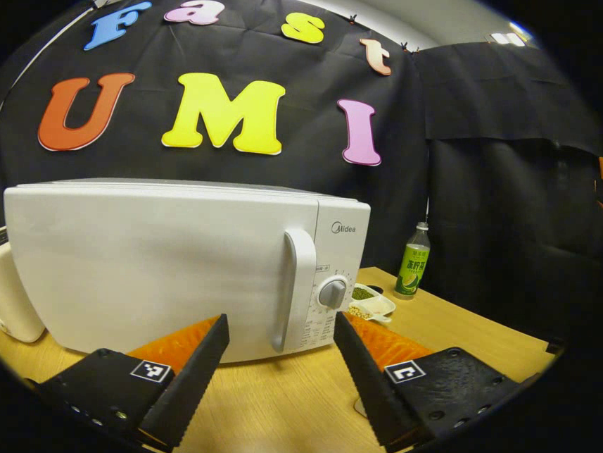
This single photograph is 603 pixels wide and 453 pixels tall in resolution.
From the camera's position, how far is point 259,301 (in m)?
0.205

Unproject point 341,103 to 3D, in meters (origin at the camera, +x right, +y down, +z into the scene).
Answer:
(0.144, -0.469, 0.652)

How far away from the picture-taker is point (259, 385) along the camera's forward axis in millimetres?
200

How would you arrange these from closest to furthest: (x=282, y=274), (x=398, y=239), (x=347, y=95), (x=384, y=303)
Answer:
(x=282, y=274), (x=384, y=303), (x=347, y=95), (x=398, y=239)

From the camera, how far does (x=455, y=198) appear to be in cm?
76.1

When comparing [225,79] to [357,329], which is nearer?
[357,329]

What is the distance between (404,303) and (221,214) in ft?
1.487

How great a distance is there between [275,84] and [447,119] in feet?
2.425

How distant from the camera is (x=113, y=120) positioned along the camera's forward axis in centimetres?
36.9

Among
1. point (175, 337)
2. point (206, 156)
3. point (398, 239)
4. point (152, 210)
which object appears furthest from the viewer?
point (398, 239)

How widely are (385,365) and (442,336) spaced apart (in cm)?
35.0

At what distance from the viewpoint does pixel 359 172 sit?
0.726 m

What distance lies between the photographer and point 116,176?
0.414 metres

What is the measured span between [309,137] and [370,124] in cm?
25.8

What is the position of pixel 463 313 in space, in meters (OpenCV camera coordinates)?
(0.364, 0.219, 0.369)

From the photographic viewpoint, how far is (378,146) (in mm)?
735

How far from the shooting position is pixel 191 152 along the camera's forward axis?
0.507 m

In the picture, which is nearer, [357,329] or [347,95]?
[357,329]

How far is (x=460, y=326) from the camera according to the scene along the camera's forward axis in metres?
0.321

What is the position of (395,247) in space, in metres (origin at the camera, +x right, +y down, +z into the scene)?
(0.372, 0.096, 0.835)

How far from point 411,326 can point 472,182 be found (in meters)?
0.724

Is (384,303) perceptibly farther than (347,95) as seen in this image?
No

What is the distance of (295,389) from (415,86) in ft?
4.024
